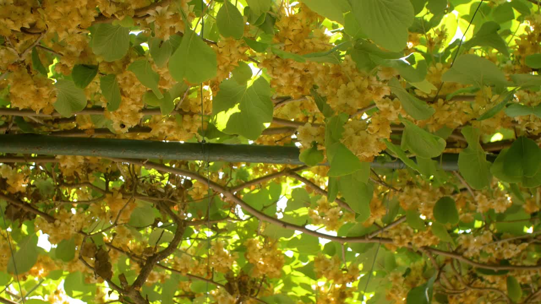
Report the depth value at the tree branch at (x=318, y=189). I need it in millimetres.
Depth: 2006 millimetres.
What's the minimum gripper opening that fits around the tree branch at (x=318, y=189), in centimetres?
About 1.3 centimetres, judging by the image.
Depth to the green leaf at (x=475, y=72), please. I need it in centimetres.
I'd say 151.0 centimetres.
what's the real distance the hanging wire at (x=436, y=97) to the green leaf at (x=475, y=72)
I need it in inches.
They're about 11.2 inches apart.
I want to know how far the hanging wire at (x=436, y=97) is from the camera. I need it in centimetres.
About 179.3 centimetres from the camera.
